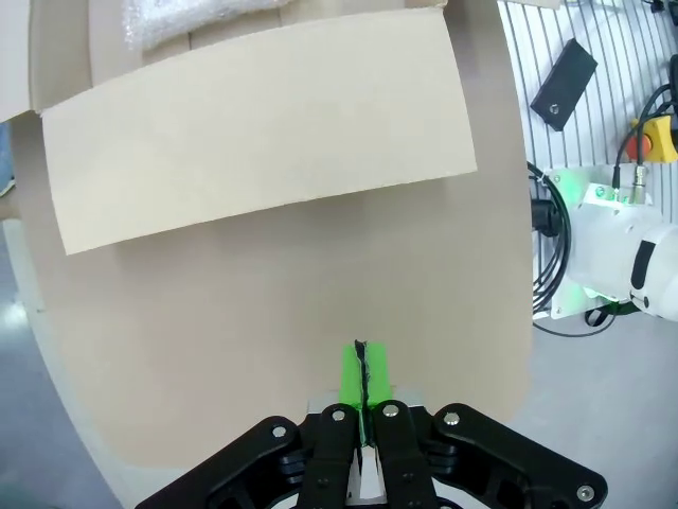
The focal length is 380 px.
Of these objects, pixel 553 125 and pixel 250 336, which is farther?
pixel 553 125

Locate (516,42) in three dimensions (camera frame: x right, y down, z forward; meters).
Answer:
(0.254, -0.339, 0.455)

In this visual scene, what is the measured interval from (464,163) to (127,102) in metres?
0.26

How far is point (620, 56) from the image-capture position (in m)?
0.45

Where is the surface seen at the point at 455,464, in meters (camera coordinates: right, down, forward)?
(0.032, 0.056, 0.098)

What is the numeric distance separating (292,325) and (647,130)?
0.61 meters

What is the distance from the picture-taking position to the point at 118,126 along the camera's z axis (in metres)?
0.25

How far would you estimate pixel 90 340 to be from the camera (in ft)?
1.33

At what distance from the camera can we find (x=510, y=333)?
0.42 metres

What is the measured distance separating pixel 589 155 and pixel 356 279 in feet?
1.41

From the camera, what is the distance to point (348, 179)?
0.26 m

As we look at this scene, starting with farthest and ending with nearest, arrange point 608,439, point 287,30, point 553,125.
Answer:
point 608,439 > point 553,125 > point 287,30

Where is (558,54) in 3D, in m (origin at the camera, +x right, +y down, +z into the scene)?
(0.330, -0.335, 0.457)

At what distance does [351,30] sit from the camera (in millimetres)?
238

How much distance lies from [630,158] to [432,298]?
1.391 feet

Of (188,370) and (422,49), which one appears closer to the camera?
(422,49)

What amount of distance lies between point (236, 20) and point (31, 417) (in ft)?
6.50

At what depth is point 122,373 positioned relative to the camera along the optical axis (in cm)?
41.8

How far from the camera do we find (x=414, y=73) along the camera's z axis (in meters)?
0.25

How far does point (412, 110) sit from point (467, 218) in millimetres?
164

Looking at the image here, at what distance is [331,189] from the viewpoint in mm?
259

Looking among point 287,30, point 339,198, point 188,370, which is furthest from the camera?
point 188,370

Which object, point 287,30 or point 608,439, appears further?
point 608,439
